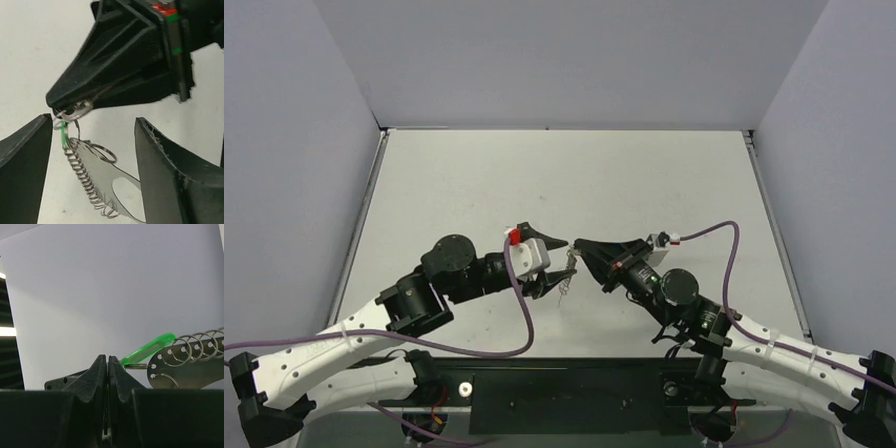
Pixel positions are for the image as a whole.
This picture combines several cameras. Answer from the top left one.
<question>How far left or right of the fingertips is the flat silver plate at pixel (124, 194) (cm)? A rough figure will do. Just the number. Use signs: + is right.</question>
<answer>4</answer>
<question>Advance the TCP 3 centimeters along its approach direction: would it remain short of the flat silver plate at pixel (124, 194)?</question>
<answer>yes</answer>
